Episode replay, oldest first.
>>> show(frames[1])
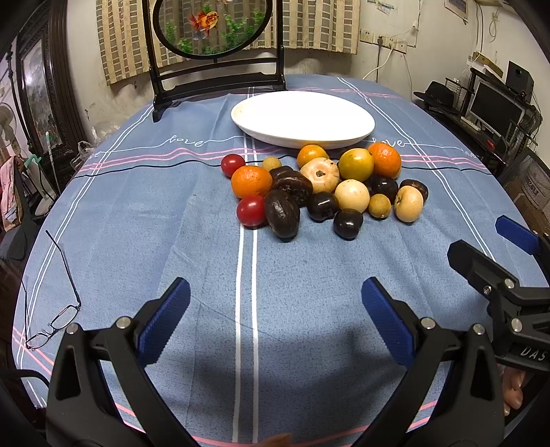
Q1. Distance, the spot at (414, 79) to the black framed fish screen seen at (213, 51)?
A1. About 1.319 m

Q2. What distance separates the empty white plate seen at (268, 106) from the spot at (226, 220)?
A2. About 0.302 m

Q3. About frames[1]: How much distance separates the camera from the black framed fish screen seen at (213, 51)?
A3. About 0.403 m

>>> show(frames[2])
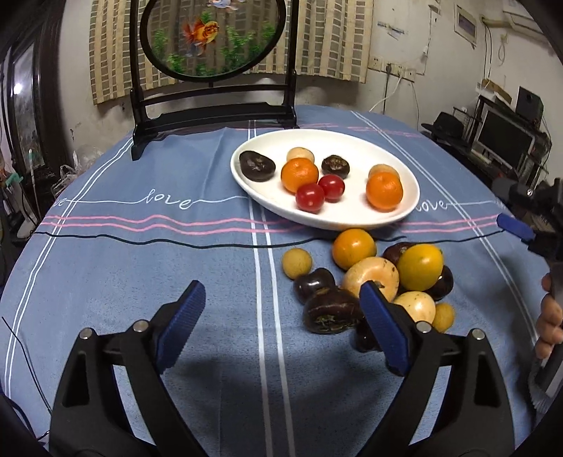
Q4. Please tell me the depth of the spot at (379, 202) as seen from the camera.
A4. About 0.232 m

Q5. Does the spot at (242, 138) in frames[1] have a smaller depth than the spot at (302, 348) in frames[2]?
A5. No

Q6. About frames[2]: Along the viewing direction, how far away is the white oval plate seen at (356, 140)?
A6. About 0.350 m

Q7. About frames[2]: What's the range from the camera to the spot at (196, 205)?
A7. About 0.243 m

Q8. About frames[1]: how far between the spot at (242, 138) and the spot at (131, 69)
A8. About 1.092 m

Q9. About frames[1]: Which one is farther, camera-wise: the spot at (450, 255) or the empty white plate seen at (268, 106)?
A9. The empty white plate seen at (268, 106)

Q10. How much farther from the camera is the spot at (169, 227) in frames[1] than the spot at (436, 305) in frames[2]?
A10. 0.074 m

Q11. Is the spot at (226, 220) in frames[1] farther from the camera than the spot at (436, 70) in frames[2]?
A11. No

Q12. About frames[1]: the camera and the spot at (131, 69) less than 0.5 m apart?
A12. No

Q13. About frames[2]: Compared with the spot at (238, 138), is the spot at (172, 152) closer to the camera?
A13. Yes

